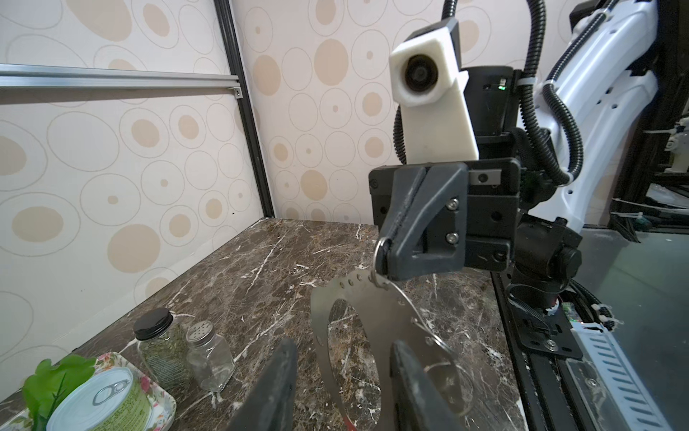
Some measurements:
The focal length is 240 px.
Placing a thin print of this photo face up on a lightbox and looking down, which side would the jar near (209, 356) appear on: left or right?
left
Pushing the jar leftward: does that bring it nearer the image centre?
no
